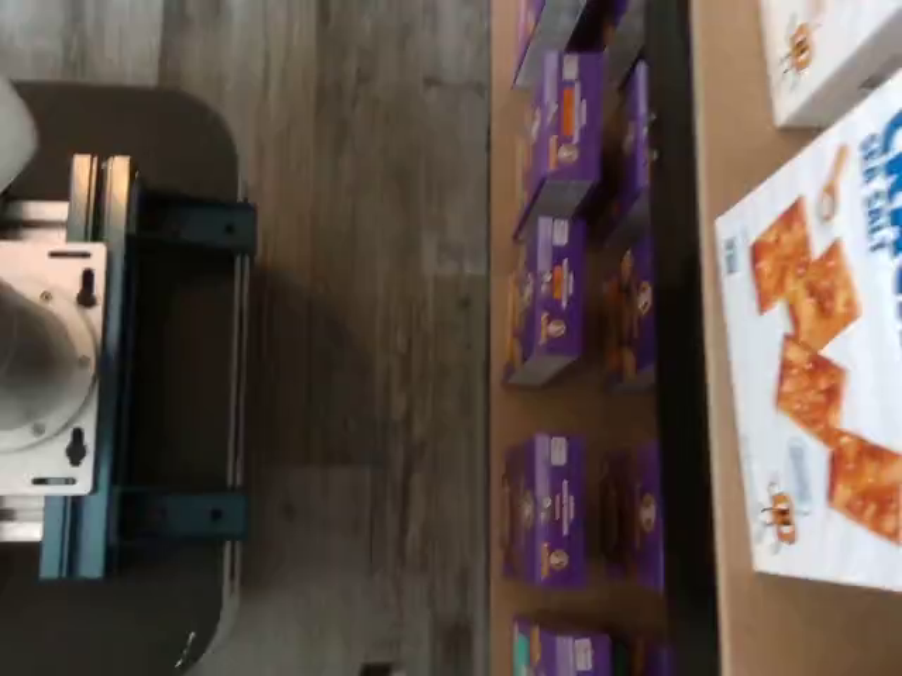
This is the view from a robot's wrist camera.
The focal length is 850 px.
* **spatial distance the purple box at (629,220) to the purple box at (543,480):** 32.8 cm
